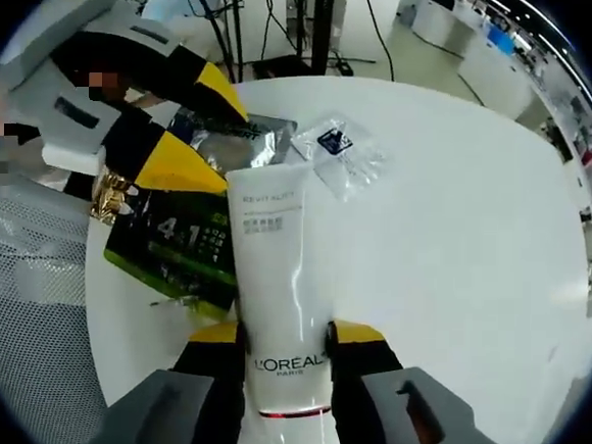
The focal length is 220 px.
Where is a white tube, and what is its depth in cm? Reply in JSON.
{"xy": [284, 314], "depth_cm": 10.3}
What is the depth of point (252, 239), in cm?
12.3
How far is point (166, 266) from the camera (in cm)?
13.0
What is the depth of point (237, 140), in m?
0.158
